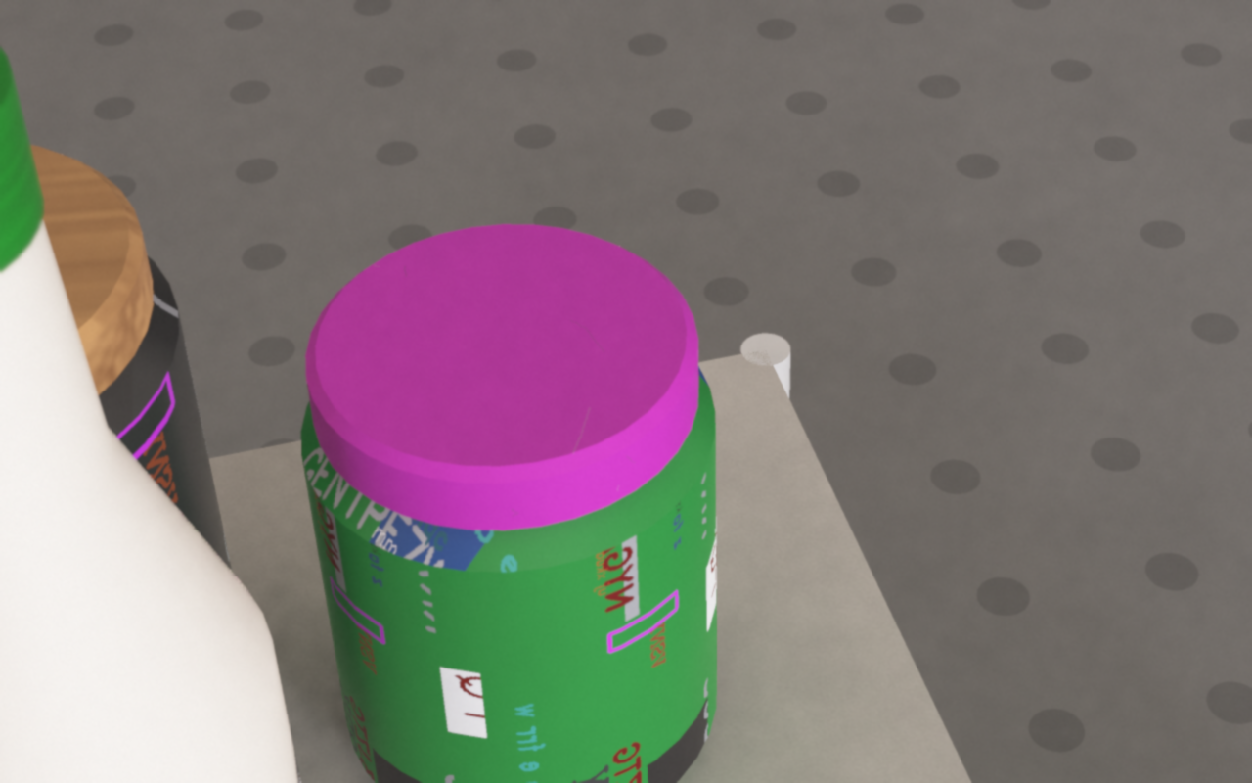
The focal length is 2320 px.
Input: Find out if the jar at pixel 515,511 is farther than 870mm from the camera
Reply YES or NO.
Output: NO
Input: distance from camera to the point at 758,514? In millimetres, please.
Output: 515
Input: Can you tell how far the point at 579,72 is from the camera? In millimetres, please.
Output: 1036
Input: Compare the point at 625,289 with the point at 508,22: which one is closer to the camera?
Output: point at 625,289
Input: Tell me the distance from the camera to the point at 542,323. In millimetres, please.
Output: 410
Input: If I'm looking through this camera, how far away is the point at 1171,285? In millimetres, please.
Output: 913
